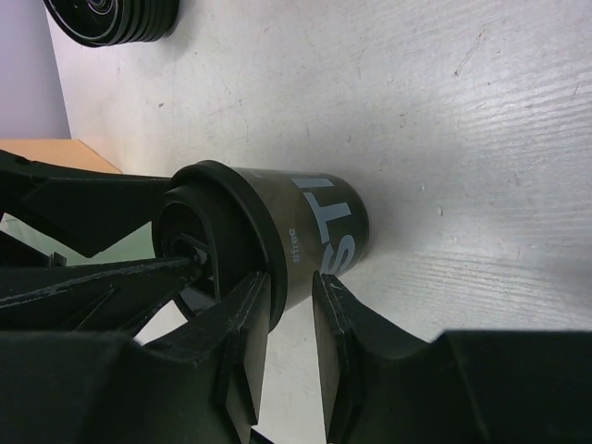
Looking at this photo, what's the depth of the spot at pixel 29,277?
Roughly 137 millimetres
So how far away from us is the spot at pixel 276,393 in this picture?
Roughly 322 millimetres
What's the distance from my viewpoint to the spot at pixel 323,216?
Roughly 180 millimetres
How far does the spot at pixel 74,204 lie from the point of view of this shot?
Roughly 192 millimetres
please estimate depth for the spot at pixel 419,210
Roughly 197 millimetres
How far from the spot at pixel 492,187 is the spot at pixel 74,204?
Roughly 211 millimetres
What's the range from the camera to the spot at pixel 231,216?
Roughly 147 millimetres
